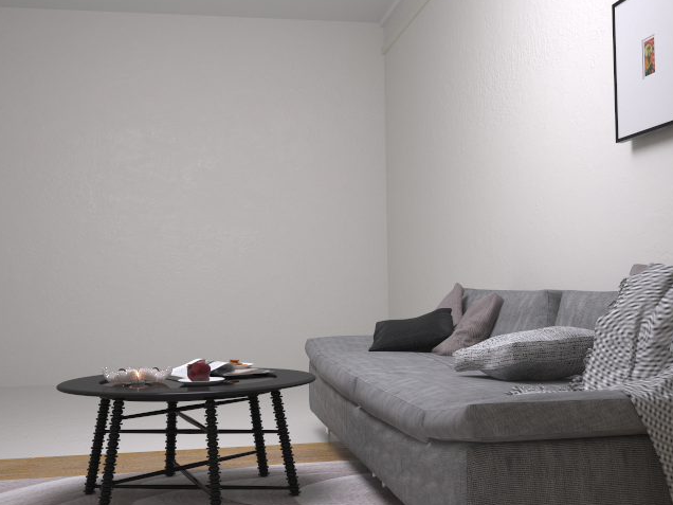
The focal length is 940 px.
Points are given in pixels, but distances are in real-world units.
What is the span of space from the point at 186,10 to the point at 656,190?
560cm

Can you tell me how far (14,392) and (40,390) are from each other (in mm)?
204

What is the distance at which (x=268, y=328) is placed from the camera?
837 centimetres

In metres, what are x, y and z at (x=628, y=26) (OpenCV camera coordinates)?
(1.16, -0.90, 3.67)

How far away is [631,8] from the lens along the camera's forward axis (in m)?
3.65

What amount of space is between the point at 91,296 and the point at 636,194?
218 inches

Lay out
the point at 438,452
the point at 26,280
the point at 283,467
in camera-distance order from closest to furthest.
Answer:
the point at 438,452 → the point at 283,467 → the point at 26,280

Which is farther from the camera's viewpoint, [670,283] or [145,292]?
[145,292]

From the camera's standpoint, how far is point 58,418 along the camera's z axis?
5.93 m

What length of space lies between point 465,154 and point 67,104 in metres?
3.82

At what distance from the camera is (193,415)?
233 inches

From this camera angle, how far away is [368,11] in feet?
27.1

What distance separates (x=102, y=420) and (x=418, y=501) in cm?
144

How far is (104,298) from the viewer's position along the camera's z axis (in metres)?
8.17

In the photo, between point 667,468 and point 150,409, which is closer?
point 667,468

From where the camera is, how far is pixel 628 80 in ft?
12.1

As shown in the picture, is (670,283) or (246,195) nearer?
(670,283)

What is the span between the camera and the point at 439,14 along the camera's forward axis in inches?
264

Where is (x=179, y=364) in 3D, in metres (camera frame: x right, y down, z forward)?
(-1.36, 0.97, 8.24)

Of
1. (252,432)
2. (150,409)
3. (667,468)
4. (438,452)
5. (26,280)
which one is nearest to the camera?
(667,468)

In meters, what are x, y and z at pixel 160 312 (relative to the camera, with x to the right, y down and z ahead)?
(-1.52, 0.52, 8.23)

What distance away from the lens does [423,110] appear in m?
7.19

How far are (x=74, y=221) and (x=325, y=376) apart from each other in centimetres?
446
